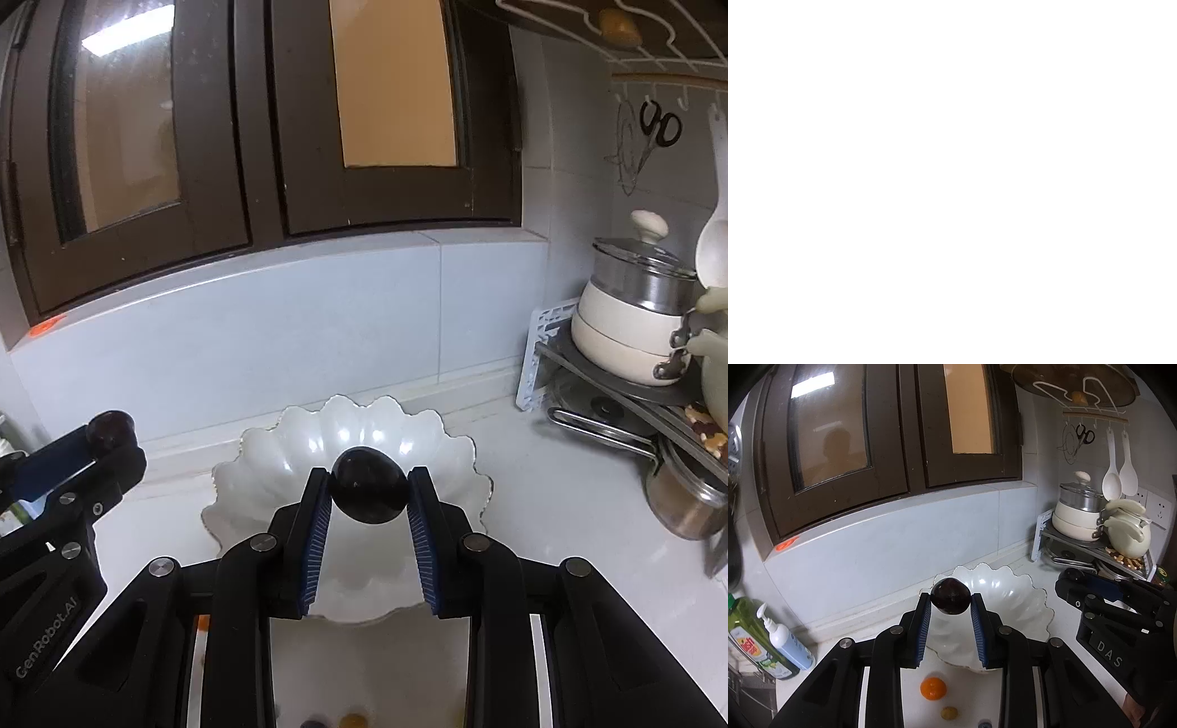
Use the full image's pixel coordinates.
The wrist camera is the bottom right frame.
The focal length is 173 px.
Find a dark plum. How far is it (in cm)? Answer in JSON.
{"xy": [950, 595], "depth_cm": 11.6}
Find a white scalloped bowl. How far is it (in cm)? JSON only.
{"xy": [1011, 602], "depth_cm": 38.5}
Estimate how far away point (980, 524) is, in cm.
43.2
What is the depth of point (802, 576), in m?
0.255
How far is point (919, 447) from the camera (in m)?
0.333
